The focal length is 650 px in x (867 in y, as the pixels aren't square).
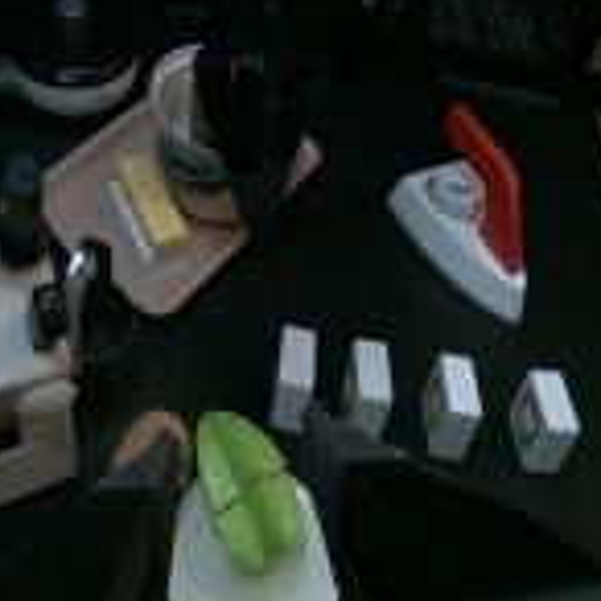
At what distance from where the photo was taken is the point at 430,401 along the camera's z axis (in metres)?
0.44

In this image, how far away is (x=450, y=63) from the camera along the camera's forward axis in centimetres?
69.9

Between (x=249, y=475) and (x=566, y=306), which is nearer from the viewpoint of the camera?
(x=249, y=475)

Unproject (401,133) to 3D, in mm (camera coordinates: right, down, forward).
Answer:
(93, -116, 625)

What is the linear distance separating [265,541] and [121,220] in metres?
0.23

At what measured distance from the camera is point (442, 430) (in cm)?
41.7

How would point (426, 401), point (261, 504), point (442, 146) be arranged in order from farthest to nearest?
point (442, 146), point (426, 401), point (261, 504)

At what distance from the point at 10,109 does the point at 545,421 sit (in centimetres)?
45.8

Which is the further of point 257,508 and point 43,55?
point 43,55

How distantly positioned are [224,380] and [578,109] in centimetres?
47.1

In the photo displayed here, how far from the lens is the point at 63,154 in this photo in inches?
20.60

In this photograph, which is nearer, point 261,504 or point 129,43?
point 261,504

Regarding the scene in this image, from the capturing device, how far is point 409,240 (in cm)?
54.3

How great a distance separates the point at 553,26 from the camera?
79.6 cm

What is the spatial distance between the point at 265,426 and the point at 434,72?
399 mm

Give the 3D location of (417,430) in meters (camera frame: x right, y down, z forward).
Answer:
(0.077, 0.065, 0.438)

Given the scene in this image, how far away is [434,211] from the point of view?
530mm

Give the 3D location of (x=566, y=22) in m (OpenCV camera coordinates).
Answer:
(0.311, -0.245, 0.810)

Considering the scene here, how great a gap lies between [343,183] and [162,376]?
22.5cm

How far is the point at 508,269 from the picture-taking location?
502mm

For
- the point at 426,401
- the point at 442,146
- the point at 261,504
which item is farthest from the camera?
the point at 442,146

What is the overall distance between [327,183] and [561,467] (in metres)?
0.25

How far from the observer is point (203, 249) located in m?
0.49
